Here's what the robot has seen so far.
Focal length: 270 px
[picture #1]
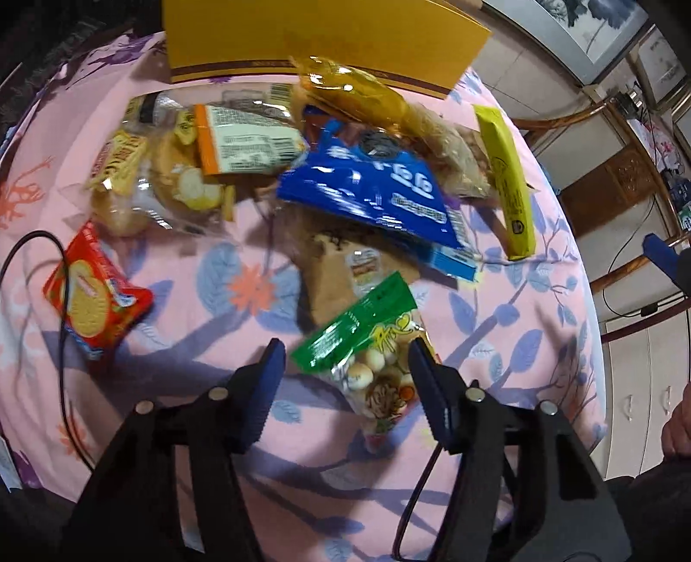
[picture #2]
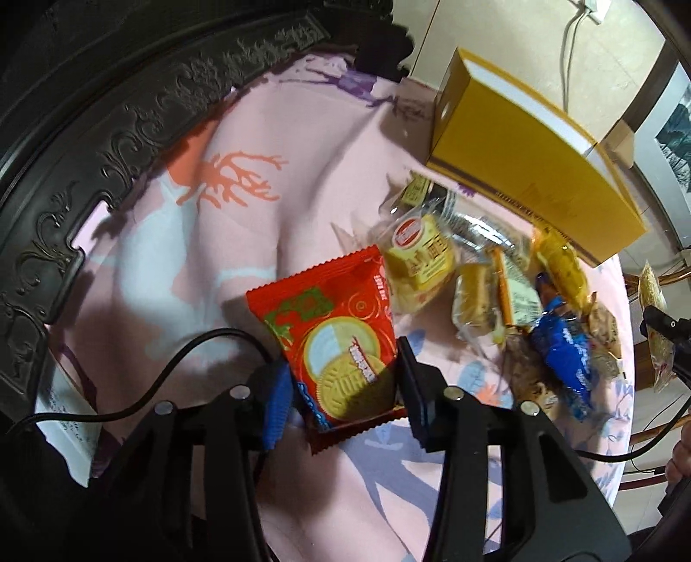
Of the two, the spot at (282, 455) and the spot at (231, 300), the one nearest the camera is the spot at (282, 455).
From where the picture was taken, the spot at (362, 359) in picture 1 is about 111 millimeters away.
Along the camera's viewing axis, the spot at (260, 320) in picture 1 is 133 millimeters out.
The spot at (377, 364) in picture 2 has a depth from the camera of 103 millimeters.
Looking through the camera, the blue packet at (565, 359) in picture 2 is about 142 millimeters away.
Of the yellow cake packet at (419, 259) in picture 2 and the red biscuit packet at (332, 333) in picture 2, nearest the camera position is the red biscuit packet.
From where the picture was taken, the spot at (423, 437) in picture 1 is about 133 millimeters away.
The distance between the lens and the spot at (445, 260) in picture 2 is 170 millimeters.
